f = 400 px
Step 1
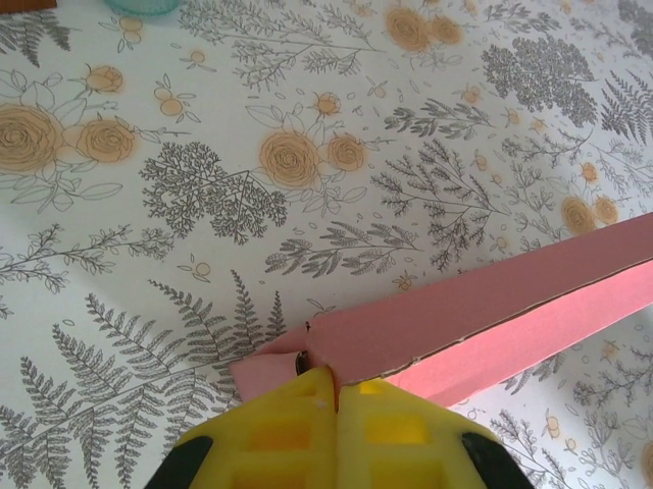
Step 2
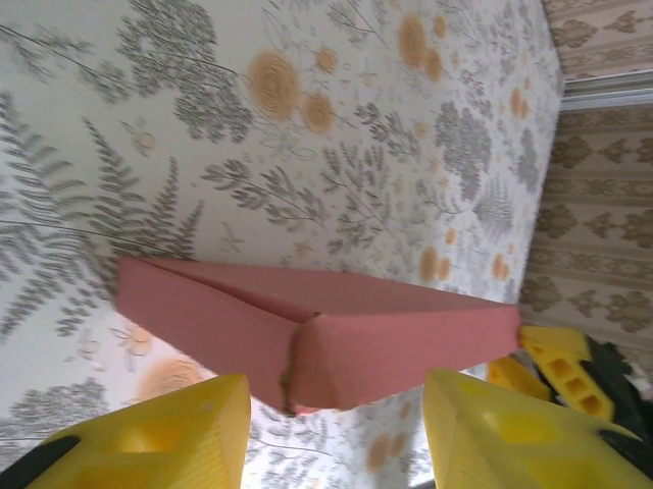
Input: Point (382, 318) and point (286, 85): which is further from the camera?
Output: point (286, 85)
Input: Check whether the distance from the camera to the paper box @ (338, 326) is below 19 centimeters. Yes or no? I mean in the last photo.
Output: yes
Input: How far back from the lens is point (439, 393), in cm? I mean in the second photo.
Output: approx. 7.9 centimeters
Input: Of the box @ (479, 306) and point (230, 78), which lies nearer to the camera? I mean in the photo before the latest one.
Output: the box @ (479, 306)
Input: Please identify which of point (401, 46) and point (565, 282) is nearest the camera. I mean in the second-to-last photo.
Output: point (565, 282)
